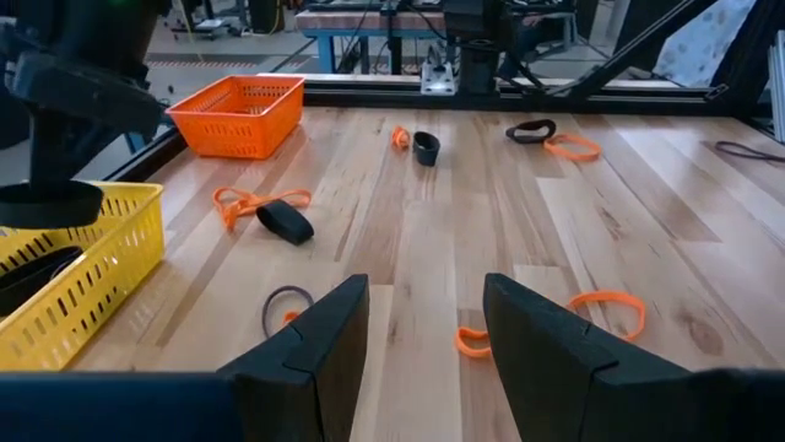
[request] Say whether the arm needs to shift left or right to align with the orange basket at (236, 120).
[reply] Left.
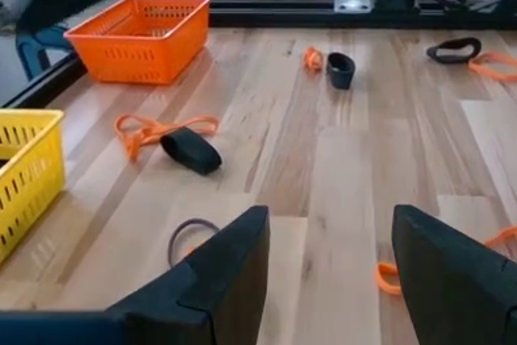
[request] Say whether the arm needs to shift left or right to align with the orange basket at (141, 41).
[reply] Left.
